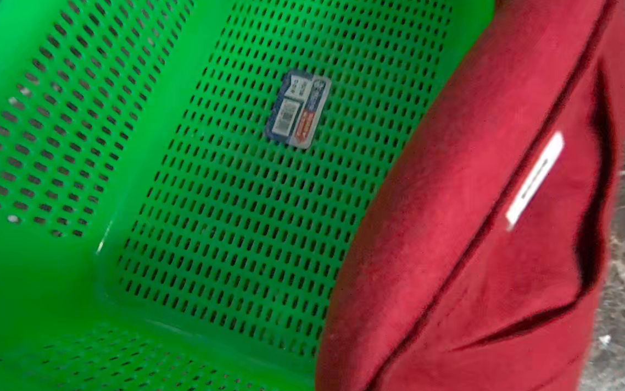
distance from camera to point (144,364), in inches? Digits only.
7.7

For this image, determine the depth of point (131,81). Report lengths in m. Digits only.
0.261

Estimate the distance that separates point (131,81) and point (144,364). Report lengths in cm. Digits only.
16.7

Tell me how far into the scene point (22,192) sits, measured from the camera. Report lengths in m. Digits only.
0.210

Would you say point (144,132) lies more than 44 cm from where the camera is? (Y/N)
N

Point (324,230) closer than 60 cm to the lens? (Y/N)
Y

